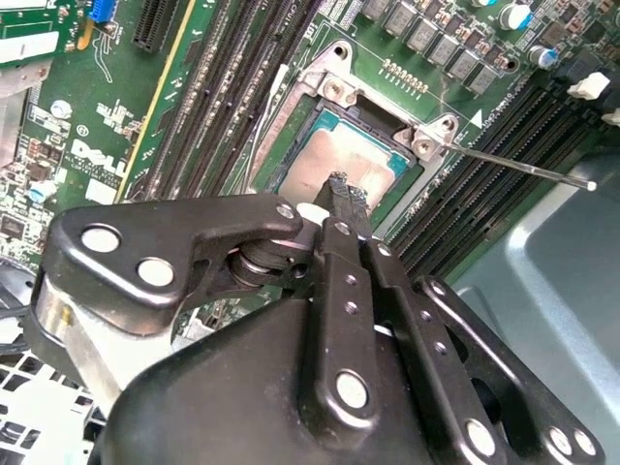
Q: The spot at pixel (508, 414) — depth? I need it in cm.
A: 9.2 cm
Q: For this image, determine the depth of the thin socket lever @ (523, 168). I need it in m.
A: 0.124 m
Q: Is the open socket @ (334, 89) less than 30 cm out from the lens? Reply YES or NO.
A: YES
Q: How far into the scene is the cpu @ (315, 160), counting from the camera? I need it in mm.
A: 170 mm
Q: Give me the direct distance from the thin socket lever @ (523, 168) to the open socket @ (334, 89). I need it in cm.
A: 7.7 cm
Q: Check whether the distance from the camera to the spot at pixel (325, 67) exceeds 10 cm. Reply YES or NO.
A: YES
